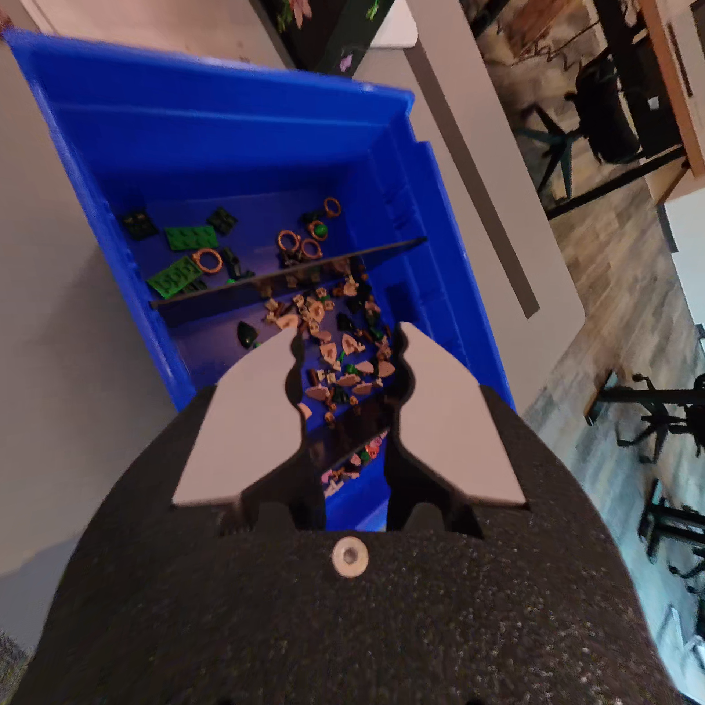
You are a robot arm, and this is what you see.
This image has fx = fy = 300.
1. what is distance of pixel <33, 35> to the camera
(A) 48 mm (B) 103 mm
B
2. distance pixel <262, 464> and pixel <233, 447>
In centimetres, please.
1.0 cm.
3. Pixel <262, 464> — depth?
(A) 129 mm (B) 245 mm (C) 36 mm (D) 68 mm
D
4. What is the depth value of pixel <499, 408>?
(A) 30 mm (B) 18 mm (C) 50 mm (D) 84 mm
D
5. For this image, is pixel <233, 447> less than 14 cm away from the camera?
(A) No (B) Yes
B
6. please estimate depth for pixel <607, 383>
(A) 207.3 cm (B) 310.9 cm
A
